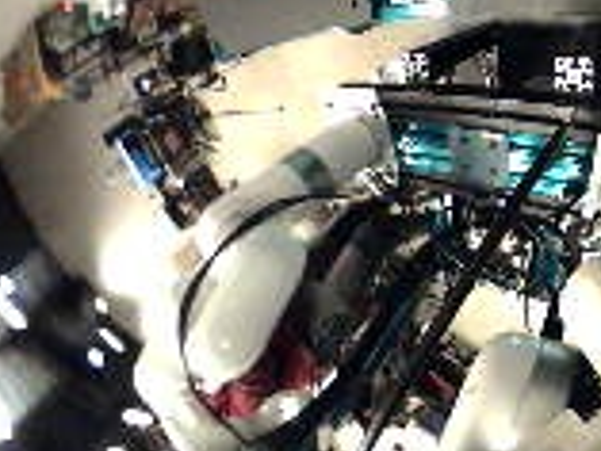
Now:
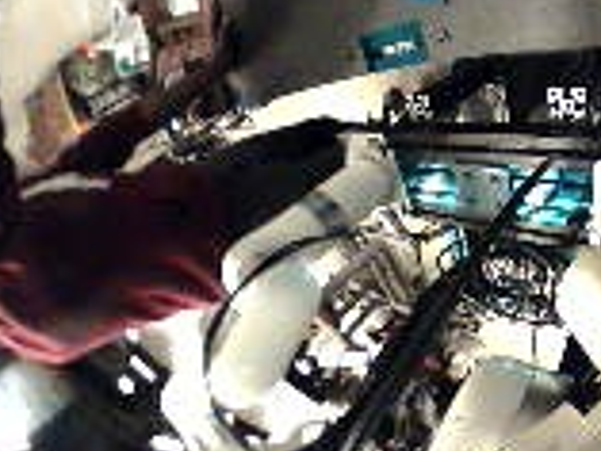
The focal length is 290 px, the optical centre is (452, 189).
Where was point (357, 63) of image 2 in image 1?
[360, 11]
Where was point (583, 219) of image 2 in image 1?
[579, 191]
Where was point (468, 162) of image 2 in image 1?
[467, 126]
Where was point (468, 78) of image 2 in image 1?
[465, 41]
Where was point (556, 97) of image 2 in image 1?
[564, 66]
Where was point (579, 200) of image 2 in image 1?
[577, 172]
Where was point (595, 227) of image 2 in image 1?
[590, 200]
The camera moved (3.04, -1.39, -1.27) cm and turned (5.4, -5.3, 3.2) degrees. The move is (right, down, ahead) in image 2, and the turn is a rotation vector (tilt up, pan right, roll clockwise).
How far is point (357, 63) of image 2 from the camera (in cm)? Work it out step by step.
Match in image 1: (360, 11)
Lens distortion: too large to triangulate
Depth ≈ 32.3 cm
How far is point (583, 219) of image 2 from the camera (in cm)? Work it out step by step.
Match in image 1: (579, 191)
Lens distortion: too large to triangulate
Depth ≈ 36.9 cm
